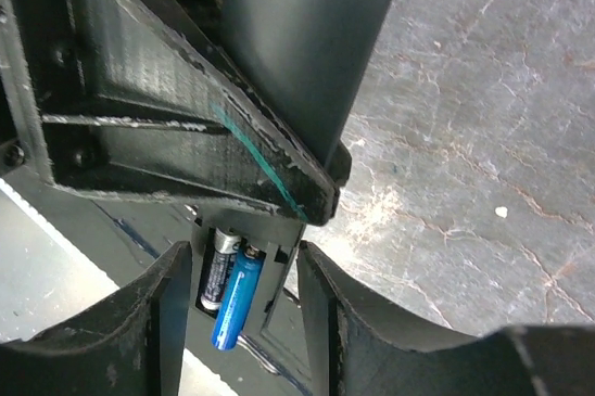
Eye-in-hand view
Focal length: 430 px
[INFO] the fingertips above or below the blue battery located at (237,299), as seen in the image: above
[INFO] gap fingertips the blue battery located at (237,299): 1.9 centimetres
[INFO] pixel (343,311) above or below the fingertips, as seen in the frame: below
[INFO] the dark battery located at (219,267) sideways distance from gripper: left by 0.8 centimetres
